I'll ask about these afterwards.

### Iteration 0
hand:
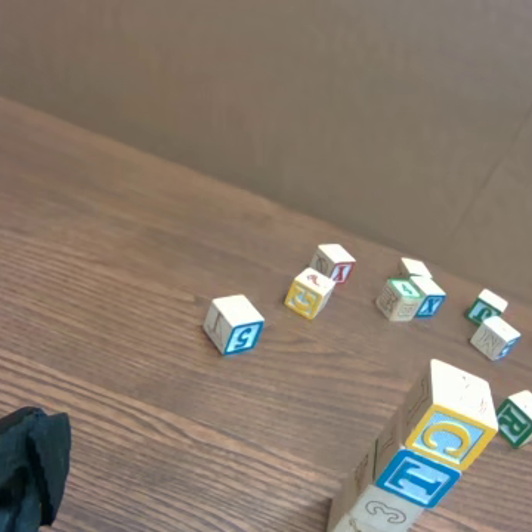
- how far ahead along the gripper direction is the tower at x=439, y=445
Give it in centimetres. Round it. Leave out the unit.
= 8
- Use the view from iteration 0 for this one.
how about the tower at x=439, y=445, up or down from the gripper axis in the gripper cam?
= down

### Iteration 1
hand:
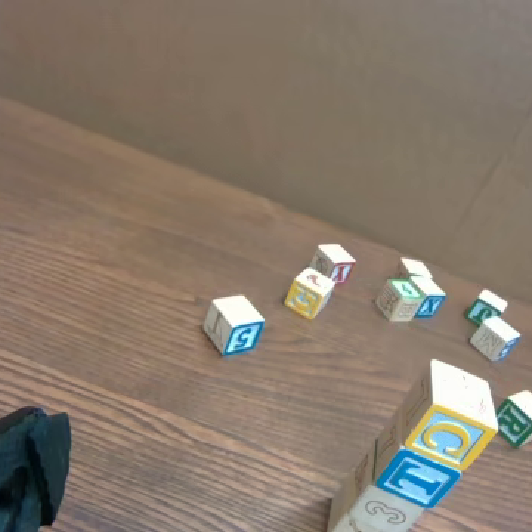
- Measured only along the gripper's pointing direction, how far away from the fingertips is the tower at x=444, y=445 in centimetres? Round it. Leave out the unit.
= 8
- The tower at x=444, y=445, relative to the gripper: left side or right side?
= right

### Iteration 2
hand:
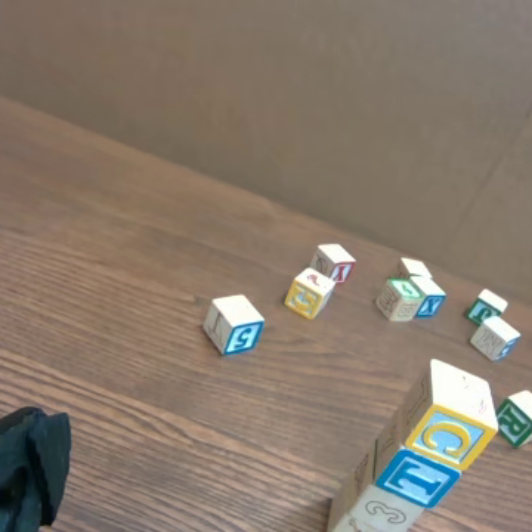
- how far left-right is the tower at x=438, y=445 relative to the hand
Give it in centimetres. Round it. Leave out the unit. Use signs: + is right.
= 6

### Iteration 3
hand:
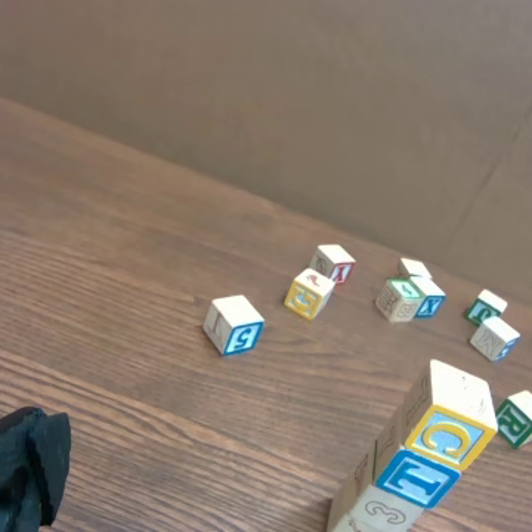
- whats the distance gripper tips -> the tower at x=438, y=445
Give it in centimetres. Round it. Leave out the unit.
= 14

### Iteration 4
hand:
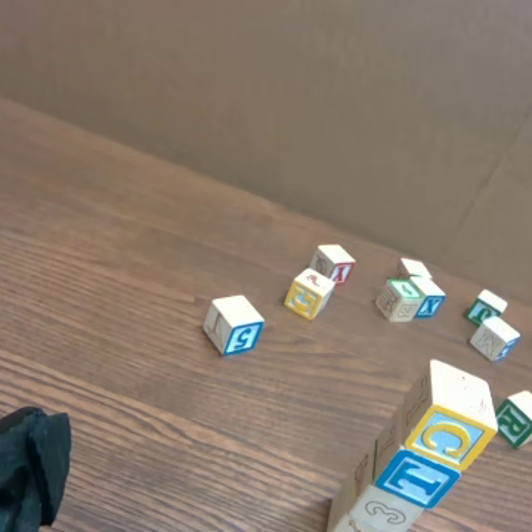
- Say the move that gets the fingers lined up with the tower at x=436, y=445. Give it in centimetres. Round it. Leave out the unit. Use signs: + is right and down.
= 6, 9
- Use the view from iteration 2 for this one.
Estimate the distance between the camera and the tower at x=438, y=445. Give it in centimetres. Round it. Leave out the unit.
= 21
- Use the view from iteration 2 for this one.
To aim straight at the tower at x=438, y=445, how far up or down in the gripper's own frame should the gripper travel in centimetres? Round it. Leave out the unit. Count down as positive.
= 9
